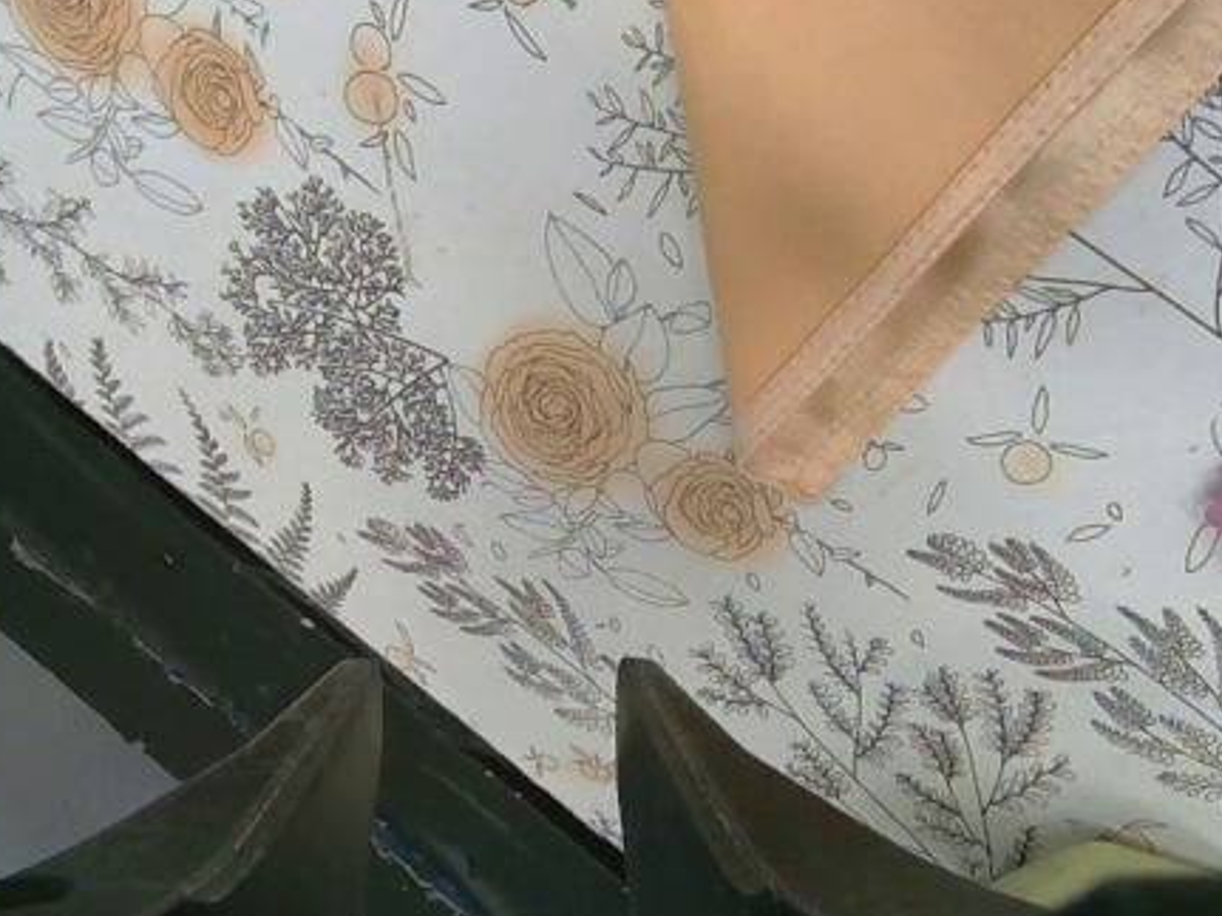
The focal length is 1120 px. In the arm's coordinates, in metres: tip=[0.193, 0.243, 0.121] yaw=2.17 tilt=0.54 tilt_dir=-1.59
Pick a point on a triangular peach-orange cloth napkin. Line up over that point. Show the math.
Triangular peach-orange cloth napkin: at (937, 43)
Going straight down, the gripper lands at: (729, 377)
Offset right in the image ≈ 0.029 m
Offset up in the image ≈ 0.067 m
Image right, in the arm's axes = (cos(yaw), sin(yaw)) = (cos(2.17), sin(2.17)) = (-0.564, 0.826)
Image up, in the arm's axes = (-sin(yaw), cos(yaw)) = (-0.826, -0.564)
Move = offset right × image right + offset up × image up = 0.029 × (-0.564, 0.826) + 0.067 × (-0.826, -0.564) = (-0.072, -0.014) m
New position = tip + move = (0.193, 0.243) + (-0.072, -0.014) = (0.121, 0.229) m
Length of the move = √((-0.072)² + (-0.014)²) = 0.073 m
Lined up before the move (within 0.02 m)? 0.073 ≥ 0.02, so no
